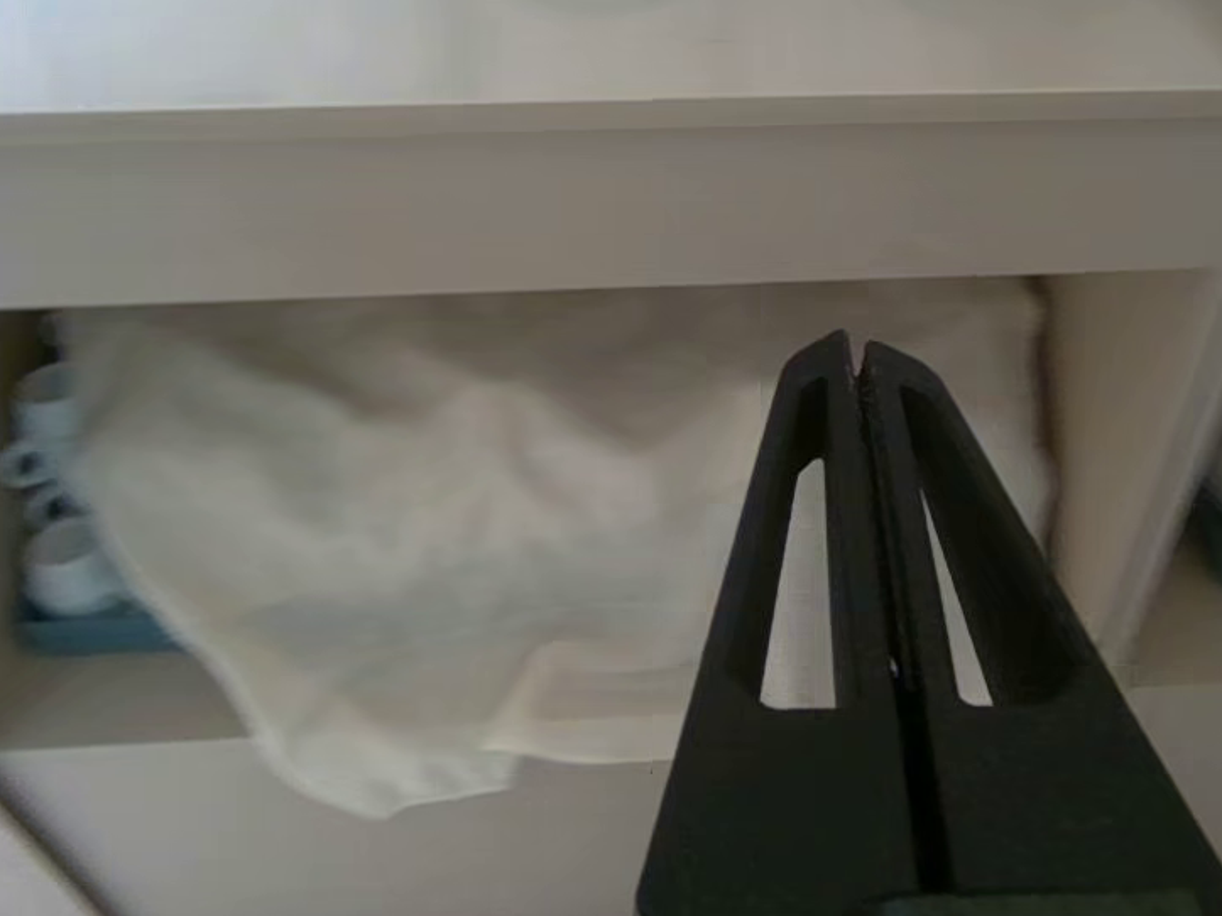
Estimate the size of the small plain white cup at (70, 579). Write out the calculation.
Real size ~ 7.4 cm
Opposite edges: (42, 528), (89, 614)
Size in the image = sqrt((89 - 42)**2 + (614 - 528)**2) = 98 px
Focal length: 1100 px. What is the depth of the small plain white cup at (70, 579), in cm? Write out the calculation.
Distance from the camera = focal length * real size / size in the image = 1100 * 7.4 / 98 = 83.1 cm
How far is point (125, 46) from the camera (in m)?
0.507
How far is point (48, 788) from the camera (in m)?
0.810
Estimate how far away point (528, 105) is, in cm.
47.3
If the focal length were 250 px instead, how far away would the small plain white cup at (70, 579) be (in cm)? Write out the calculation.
Distance from the camera = focal length * real size / size in the image = 250 * 7.4 / 98 = 18.9 cm
